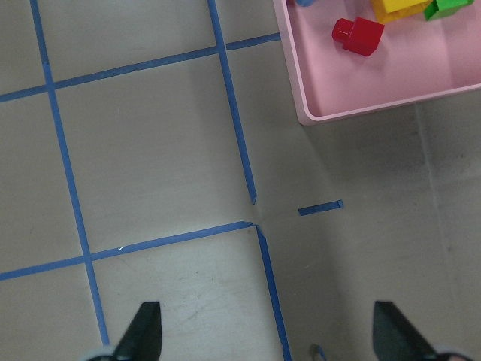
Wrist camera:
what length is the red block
59 millimeters

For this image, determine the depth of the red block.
439 millimeters

